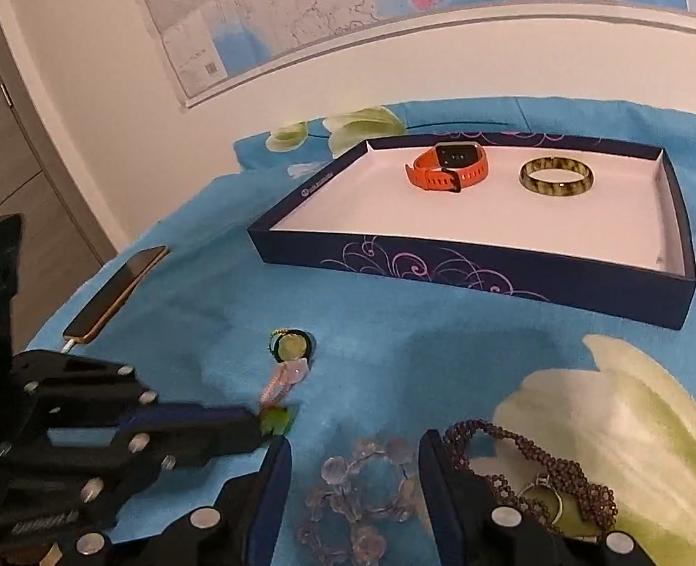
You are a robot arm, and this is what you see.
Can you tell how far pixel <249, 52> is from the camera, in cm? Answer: Approximately 51.5 cm.
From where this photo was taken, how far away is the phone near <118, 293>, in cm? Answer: That's 36.9 cm.
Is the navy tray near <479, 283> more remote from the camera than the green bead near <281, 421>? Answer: yes
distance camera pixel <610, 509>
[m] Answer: It's roughly 0.095 m from the lens.
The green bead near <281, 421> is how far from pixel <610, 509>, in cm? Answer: Around 14.6 cm, point to point.
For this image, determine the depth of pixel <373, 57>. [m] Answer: It's about 0.435 m away.
